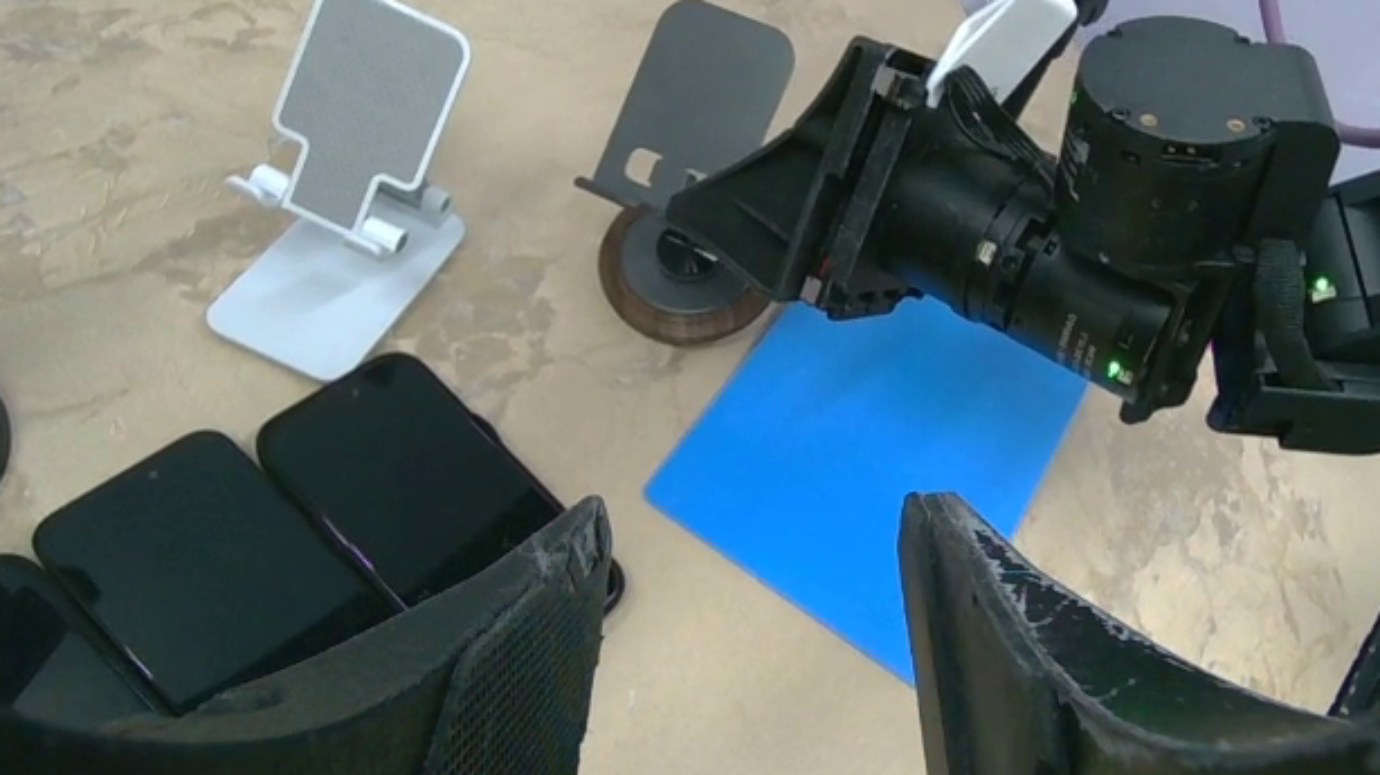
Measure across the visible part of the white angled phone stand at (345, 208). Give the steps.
Physical size ≈ 15.9 cm
Edge pixels: (272, 358), (437, 21)
Size in pixels = √((437 - 272)² + (358 - 21)²) = 375 px
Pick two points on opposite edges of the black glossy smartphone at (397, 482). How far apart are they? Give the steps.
Physical size ≈ 7.3 cm
Edge pixels: (336, 540), (471, 414)
Size in pixels = √((471 - 336)² + (540 - 414)²) = 185 px
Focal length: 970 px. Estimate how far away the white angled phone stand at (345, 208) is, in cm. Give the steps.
Distance = focal length × physical size / size in pixels = 970 × 15.9 / 375 = 41.1 cm
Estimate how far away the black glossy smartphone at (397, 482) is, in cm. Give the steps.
Distance = focal length × physical size / size in pixels = 970 × 7.3 / 185 = 38.3 cm
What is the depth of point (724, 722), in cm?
39.2
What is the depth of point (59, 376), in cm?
38.1
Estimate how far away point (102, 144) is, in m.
0.44
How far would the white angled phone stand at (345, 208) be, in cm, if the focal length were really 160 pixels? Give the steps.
Distance = focal length × physical size / size in pixels = 160 × 15.9 / 375 = 6.8 cm
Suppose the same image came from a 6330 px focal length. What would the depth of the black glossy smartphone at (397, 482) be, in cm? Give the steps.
Distance = focal length × physical size / size in pixels = 6330 × 7.3 / 185 = 249.8 cm
